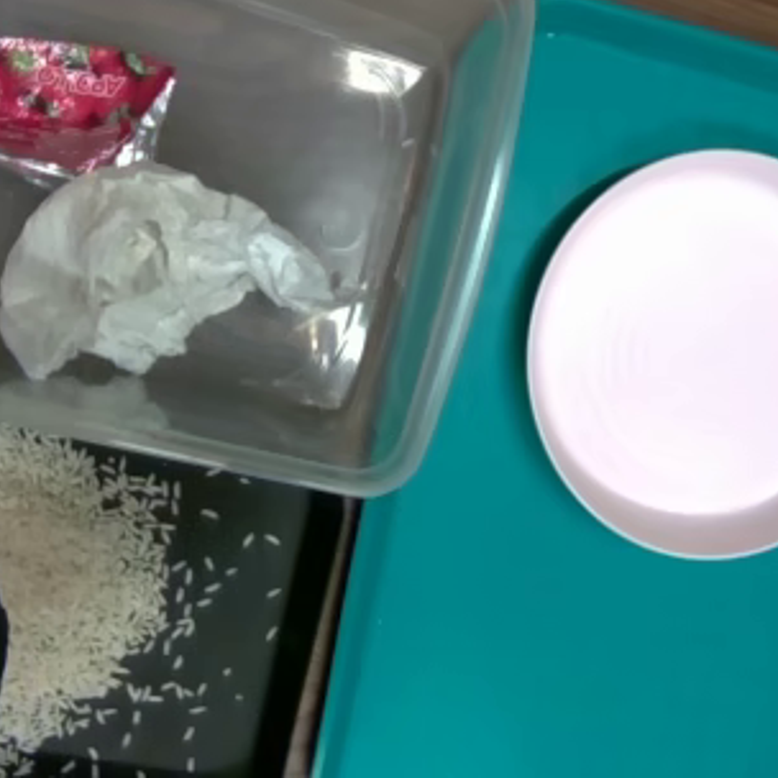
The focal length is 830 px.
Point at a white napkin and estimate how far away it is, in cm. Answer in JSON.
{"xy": [142, 254], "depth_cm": 32.4}
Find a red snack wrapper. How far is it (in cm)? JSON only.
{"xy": [47, 103], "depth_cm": 32.6}
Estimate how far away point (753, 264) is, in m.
0.40
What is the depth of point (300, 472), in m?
0.27
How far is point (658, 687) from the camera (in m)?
0.40
